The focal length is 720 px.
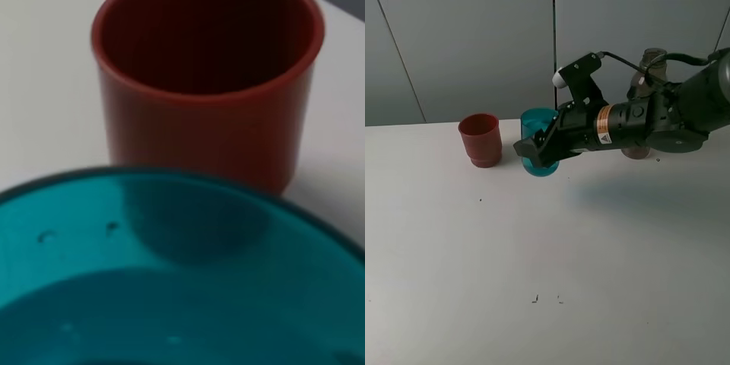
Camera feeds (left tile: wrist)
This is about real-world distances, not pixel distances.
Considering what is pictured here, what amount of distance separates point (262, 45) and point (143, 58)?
0.160 ft

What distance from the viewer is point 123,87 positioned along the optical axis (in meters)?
0.24

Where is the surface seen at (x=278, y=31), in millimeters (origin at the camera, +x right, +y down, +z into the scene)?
(37, -60, 290)

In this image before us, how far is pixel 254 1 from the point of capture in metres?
0.29

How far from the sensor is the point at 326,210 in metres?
0.32

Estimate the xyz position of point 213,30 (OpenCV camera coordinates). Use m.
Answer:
(0.013, -0.064, 0.304)

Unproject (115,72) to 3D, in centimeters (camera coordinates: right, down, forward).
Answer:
(-2.3, -3.8, 24.7)

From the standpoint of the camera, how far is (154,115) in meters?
0.24

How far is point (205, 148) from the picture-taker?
0.824 feet

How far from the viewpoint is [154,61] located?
302 mm

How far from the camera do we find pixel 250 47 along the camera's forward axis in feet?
1.00

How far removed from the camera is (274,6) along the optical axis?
287mm

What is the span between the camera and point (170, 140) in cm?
25.1
